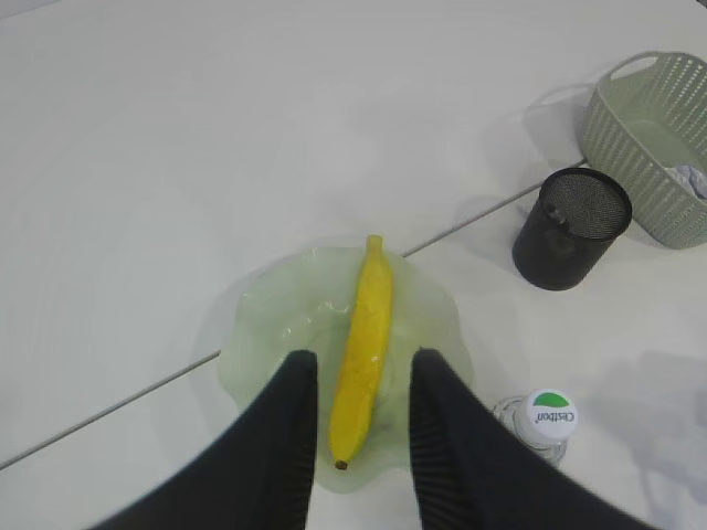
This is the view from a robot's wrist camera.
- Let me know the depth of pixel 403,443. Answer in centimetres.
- 45.7 cm.
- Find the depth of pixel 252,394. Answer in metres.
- The camera is 0.474 m from pixel 252,394.
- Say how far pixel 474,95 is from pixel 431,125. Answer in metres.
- The distance is about 0.080 m.
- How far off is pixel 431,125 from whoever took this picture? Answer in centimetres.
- 68.8 cm from the camera.
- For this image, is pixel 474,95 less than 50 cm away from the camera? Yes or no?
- no
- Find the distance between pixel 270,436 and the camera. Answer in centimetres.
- I'd say 8.3 cm.
